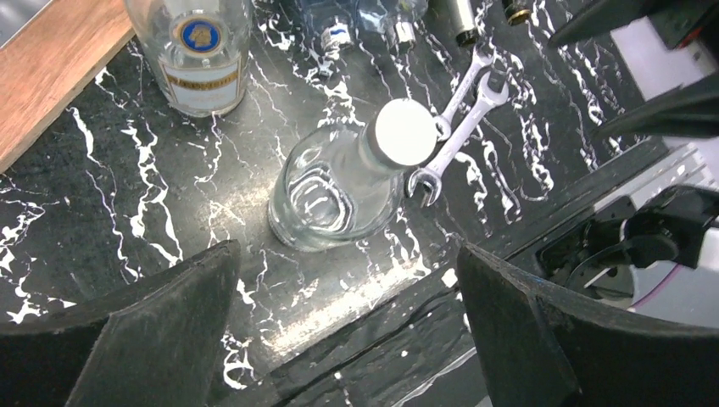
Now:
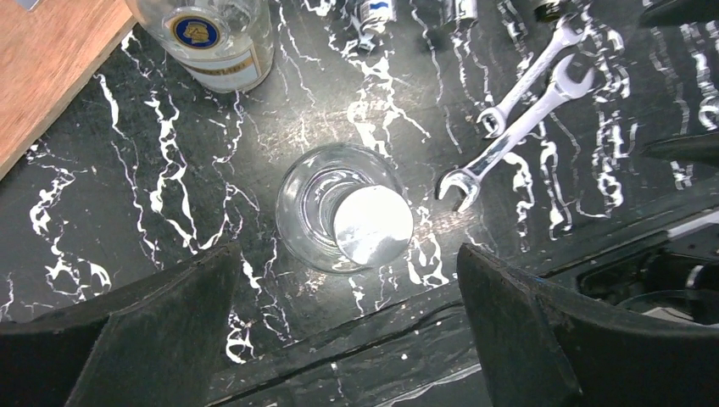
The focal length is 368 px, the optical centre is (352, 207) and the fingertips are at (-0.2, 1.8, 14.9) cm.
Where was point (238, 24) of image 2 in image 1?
[234, 31]
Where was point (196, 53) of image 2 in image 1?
[196, 59]
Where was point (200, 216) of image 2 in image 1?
[185, 236]
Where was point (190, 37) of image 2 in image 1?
[194, 41]
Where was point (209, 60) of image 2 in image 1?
[202, 70]
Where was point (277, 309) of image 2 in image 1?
[274, 323]
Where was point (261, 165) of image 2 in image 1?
[243, 181]
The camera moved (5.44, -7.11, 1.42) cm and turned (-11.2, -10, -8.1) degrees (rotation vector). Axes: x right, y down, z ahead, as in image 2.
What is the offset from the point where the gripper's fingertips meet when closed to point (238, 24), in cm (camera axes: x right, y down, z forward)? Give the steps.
Same point in image 1: (234, 31)
Lens distortion: small
Corrected for the turn = (234, 31) rotated by (11.2, 10, 8.1) degrees = (325, -71)
Shift in y = -71 - 24 = -95 px
Pixels from centre = -71 - 207 = -278 px
Depth = (focal length * move down - pixels from centre * move ahead) / shift = (368 * (-7.11) - (-278) * 1.42) / (-95) = (-2616.48 - (-394.76)) / (-95) = -2221.72 / (-95) = 23.4 cm
Right of the camera ~ -7.3 cm
Down from the camera ~ -11.8 cm
From the fingertips = (right, down, depth) - fingertips = (-7.3, -11.8, 23.4) - (-0.2, 1.8, 14.9) = (-7.1, -13.6, 8.5) cm
Between the fingers? no
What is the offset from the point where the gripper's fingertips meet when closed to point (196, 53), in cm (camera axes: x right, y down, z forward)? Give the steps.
Same point in image 1: (196, 59)
Lens distortion: small
Corrected for the turn = (196, 59) rotated by (11.2, 10, 8.1) degrees = (283, -40)
Shift in y = -40 - 53 = -93 px
Pixels from centre = -40 - 207 = -247 px
Depth = (focal length * move down - pixels from centre * move ahead) / shift = (368 * (-7.11) - (-247) * 1.42) / (-93) = (-2616.48 - (-350.74)) / (-93) = -2265.74 / (-93) = 24.4 cm
Right of the camera ~ -10.5 cm
Down from the camera ~ -10.3 cm
From the fingertips = (right, down, depth) - fingertips = (-10.5, -10.3, 24.4) - (-0.2, 1.8, 14.9) = (-10.3, -12.1, 9.5) cm
Between the fingers? no
